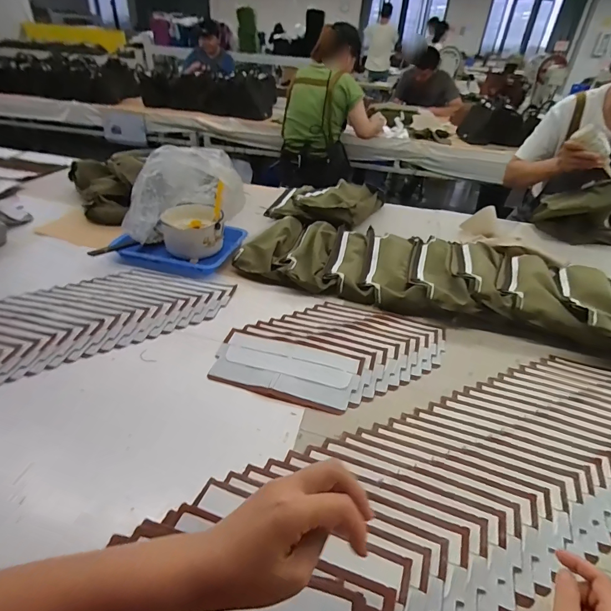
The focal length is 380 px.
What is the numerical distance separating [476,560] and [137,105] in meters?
2.79

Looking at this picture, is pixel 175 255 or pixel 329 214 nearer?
pixel 175 255

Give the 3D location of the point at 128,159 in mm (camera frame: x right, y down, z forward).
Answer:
(-487, -402, 1032)

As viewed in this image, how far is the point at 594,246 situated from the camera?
3.730 ft

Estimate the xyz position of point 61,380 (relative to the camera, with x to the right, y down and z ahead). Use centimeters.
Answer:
(-39.1, 11.9, 60.6)

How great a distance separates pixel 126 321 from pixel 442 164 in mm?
2330

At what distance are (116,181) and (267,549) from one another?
1.11 meters

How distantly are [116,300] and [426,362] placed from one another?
2.009 feet

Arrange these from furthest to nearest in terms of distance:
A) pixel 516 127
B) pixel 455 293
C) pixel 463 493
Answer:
1. pixel 516 127
2. pixel 455 293
3. pixel 463 493

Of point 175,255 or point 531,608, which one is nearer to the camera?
point 531,608

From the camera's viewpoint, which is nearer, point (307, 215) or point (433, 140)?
point (307, 215)

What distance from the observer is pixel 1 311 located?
704mm

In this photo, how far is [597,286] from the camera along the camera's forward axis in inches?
31.04

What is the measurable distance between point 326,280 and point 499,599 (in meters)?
0.60

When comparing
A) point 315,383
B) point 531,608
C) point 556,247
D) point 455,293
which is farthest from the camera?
point 556,247

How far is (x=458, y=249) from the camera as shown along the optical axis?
3.097ft

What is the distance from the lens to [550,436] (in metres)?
0.55

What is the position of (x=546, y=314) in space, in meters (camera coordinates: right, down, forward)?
(0.461, 0.017, 0.721)

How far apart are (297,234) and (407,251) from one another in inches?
11.54

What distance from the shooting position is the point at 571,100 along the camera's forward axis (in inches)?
47.29

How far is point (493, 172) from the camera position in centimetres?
253.8

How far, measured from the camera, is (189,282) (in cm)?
83.4

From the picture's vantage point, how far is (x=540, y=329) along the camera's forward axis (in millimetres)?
728
